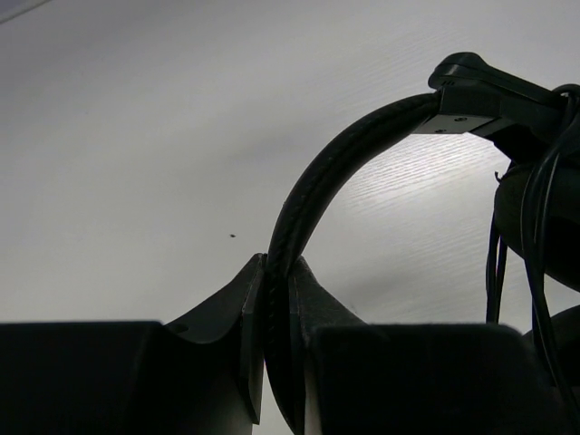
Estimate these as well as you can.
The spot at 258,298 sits 106 mm from the camera.
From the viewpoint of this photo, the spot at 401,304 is 333 mm away.
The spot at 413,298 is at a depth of 332 mm.
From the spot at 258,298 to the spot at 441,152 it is 303 mm.
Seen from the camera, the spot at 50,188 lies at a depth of 432 mm.
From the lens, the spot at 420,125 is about 130 mm away.
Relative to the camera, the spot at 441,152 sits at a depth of 349 mm.
